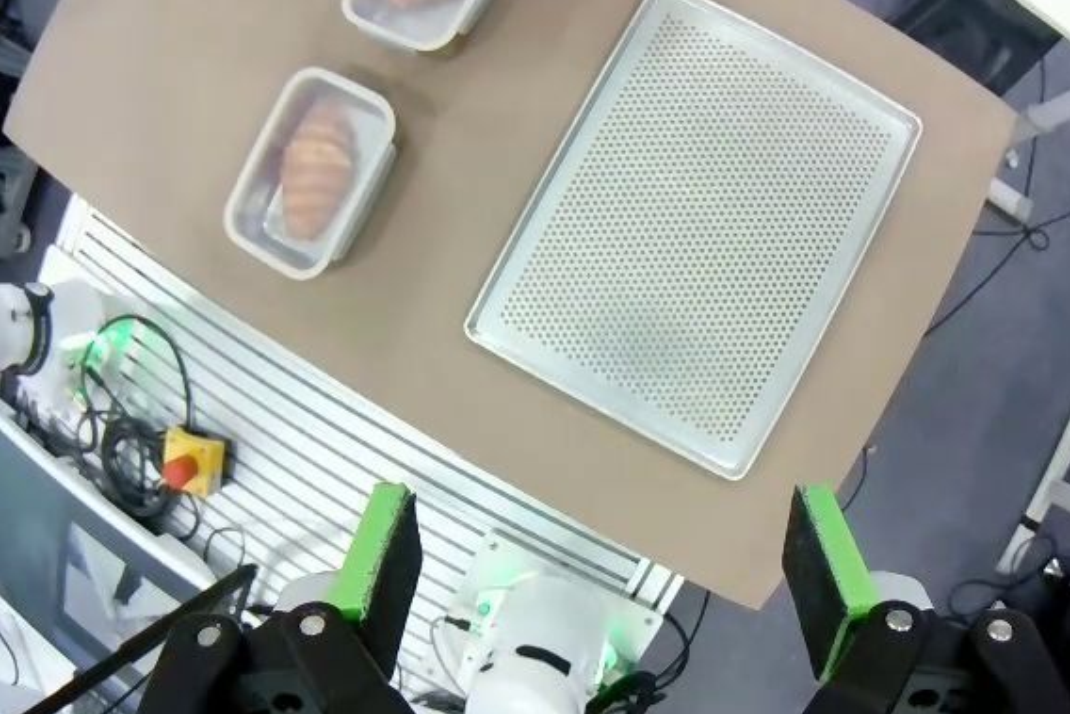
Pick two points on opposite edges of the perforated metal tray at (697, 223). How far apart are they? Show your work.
Physical size ≈ 30.9 cm
Edges: (555, 151), (837, 304)
Size in the image = √((837 − 555)² + (304 − 151)²) = 321 px
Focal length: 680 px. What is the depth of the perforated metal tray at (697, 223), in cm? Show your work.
Depth = focal length × physical size / size in the image = 680 × 30.9 / 321 = 65.5 cm
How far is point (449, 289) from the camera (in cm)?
65.9
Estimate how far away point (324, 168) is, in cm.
63.0
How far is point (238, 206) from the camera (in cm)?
61.1
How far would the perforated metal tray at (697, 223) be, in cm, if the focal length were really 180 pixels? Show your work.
Depth = focal length × physical size / size in the image = 180 × 30.9 / 321 = 17.3 cm
